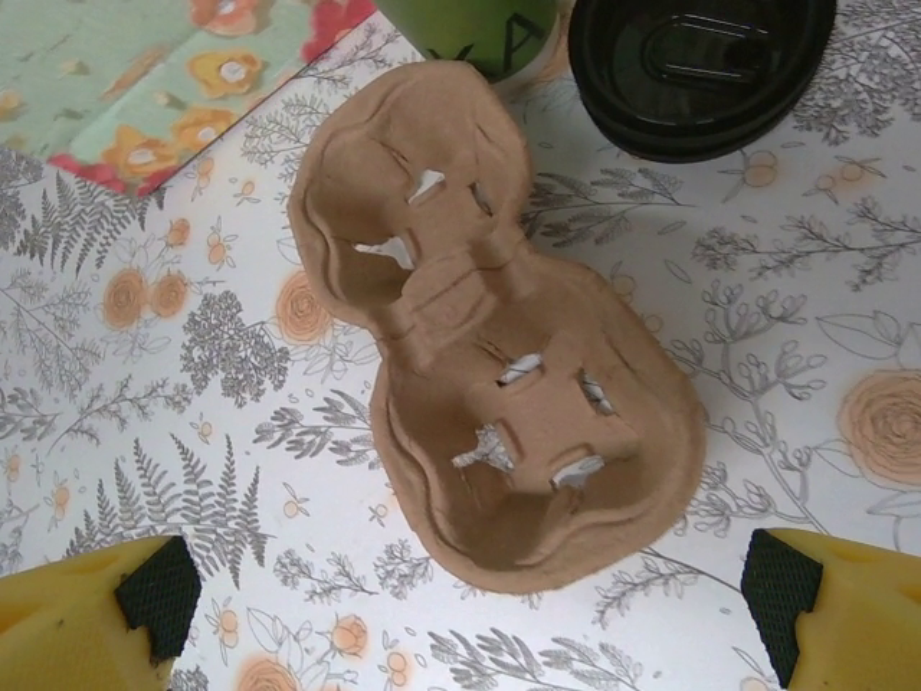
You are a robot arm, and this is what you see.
(1) If the black lid were slid straight up to the top edge of the photo, would it still be in the left half?
Solution: no
(2) With col = int(2 * x / width), which index would the black lid get, column 1 or column 0?
Solution: column 1
